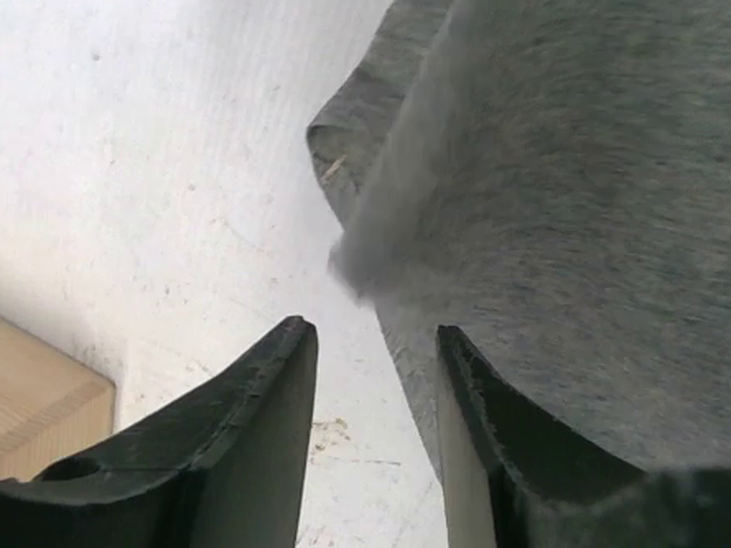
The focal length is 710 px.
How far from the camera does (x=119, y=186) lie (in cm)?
21.6

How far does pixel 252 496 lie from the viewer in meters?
0.10

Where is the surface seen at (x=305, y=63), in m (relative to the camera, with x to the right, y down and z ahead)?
(-0.014, -0.051, 0.173)

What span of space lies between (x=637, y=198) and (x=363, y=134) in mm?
64

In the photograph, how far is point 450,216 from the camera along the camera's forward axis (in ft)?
0.54

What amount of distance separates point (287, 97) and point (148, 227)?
2.60 inches

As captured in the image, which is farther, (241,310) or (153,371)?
(153,371)

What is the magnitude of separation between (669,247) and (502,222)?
0.118ft

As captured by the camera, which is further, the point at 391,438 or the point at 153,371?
the point at 153,371

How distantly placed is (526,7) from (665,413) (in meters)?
0.09

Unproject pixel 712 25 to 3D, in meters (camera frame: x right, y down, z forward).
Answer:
(0.065, -0.047, 0.129)

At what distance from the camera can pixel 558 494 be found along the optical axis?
64 mm

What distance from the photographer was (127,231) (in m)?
0.22

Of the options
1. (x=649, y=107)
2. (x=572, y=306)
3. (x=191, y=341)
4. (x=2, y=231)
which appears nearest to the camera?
(x=649, y=107)

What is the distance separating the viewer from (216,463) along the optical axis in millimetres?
78

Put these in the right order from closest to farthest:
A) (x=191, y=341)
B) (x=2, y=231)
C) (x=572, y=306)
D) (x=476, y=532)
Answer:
(x=476, y=532) < (x=572, y=306) < (x=191, y=341) < (x=2, y=231)

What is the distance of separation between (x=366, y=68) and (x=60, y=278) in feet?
0.45

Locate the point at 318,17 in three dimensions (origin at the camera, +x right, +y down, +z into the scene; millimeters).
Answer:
(-11, -61, 167)

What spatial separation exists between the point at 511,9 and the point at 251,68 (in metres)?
0.07

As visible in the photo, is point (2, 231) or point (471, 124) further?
point (2, 231)

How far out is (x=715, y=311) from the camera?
0.14 m

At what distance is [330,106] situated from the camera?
17.0cm

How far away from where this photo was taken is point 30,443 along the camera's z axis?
22.3 cm
